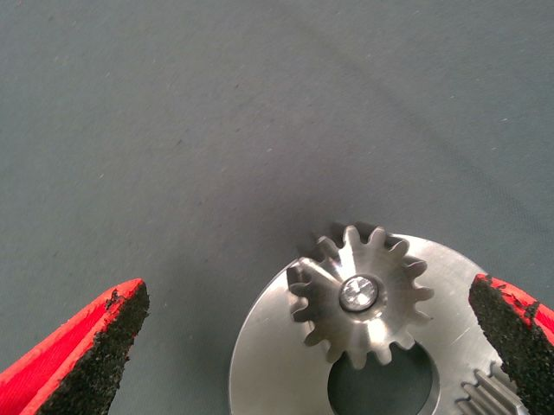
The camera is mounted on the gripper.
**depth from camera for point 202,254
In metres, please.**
0.144m

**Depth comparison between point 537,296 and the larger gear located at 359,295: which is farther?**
Point 537,296

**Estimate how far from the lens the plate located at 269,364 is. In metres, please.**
0.139m

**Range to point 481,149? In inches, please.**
5.9in

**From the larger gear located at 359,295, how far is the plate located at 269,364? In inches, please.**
2.2in

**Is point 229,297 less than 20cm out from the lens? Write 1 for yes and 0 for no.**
1

